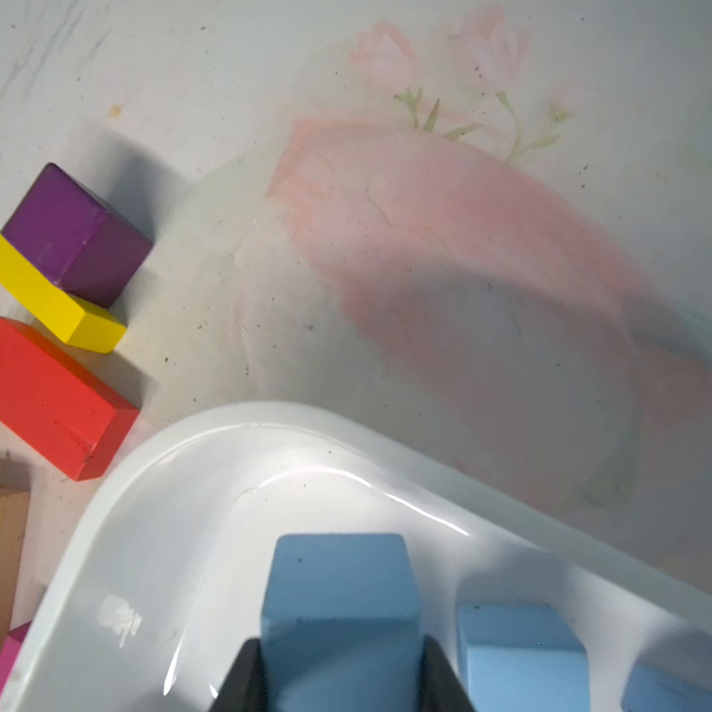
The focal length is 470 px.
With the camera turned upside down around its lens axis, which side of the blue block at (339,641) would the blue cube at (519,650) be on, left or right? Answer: Left
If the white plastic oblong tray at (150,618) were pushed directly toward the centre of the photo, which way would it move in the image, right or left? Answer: Right
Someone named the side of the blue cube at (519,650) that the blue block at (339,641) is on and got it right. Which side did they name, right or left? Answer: Left
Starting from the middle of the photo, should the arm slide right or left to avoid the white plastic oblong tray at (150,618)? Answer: Right
